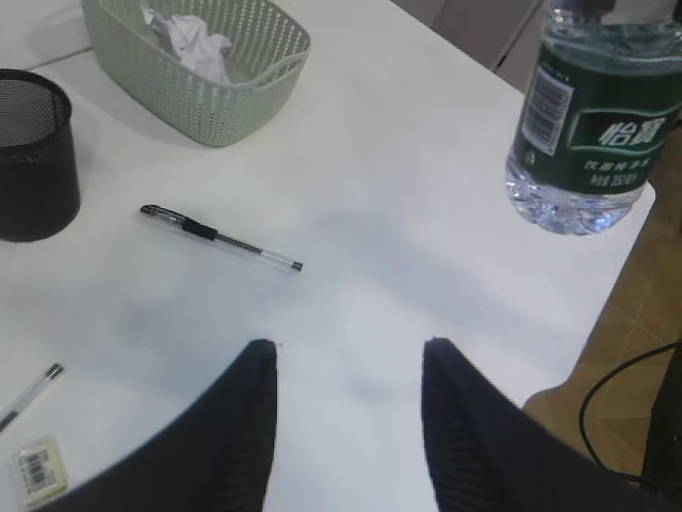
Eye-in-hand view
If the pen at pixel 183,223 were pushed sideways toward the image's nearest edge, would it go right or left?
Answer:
left
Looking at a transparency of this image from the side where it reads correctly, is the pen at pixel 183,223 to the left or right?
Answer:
left
